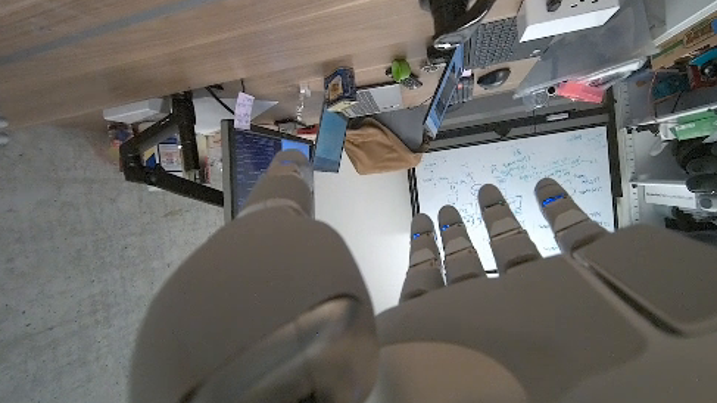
Input: I'd like the distance from the camera to the point at x=680, y=75. (in m) Digits only.
Output: 1.63
Input: How far does the camera sit from the point at x=549, y=174 in m? Digits only.
Output: 1.85
Input: How much further away from here is the point at x=97, y=402 than the point at x=458, y=3 in m? Digits only.
Output: 0.98
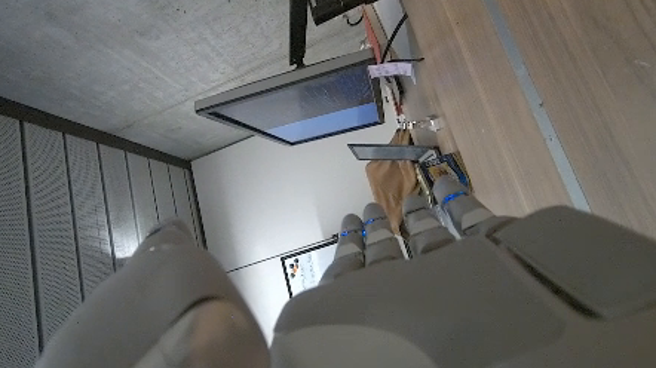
Input: I'd like the distance from the camera to the point at x=581, y=134. (in m) Digits only.
Output: 0.23
Input: How far does the camera sit from the point at x=14, y=316 in m? Digits only.
Output: 1.16
Input: How much further away from here is the point at x=215, y=245 than the point at x=33, y=101 in m? Digits only.
Output: 1.01
